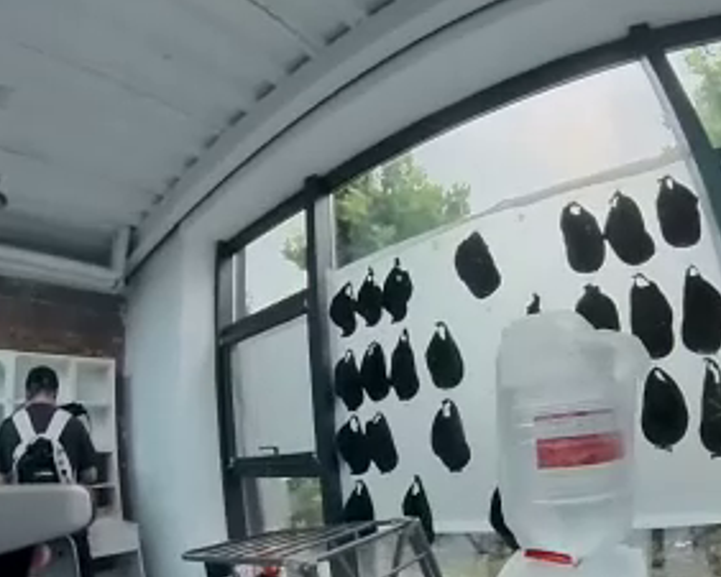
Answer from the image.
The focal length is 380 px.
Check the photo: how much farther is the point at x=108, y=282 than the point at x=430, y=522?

I'd say 59.2 in.

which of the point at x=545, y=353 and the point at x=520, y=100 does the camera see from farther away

I think the point at x=520, y=100.

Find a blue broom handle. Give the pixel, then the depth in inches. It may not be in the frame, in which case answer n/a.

n/a

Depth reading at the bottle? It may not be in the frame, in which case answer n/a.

The bottle sits about 22.4 in away.

